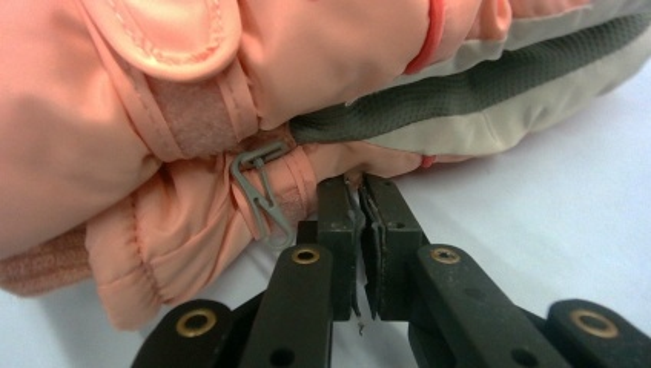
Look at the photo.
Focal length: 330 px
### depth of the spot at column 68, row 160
2.7 inches.

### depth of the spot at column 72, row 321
4.5 inches.

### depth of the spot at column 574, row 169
4.7 inches.

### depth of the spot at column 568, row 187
4.6 inches.

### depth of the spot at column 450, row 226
4.6 inches.

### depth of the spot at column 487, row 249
4.4 inches.

